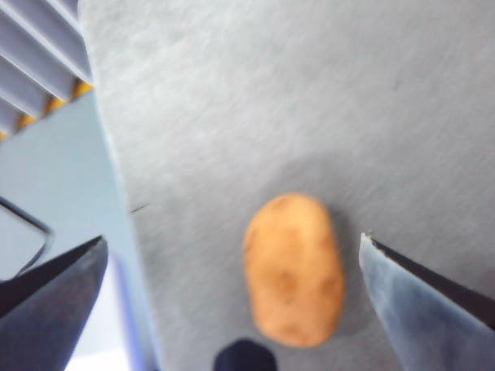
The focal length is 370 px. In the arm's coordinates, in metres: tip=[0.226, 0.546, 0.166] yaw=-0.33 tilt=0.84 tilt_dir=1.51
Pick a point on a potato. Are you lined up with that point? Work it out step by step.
Potato: pixel (291, 254)
Where the gripper would land if lowered straight down: (282, 283)
Error right in the image ~ 0.006 m
Error up in the image ~ 0.016 m
Image right, in the arm's axes = (cos(yaw), sin(yaw)) = (cos(-0.33), sin(-0.33)) = (0.946, -0.324)
Image up, in the arm's axes = (-sin(yaw), cos(yaw)) = (0.324, 0.946)
Move = error right * image right + error up * image up = 0.006 * (0.946, -0.324) + 0.016 * (0.324, 0.946) = (0.011, 0.013) m
Target = tip + move = (0.226, 0.546) + (0.011, 0.013) = (0.237, 0.559) m
Length of the move = sqrt(0.011**2 + 0.013**2) = 0.017 m
Lined up (within 0.02 m)? 0.017 < 0.02, so yes
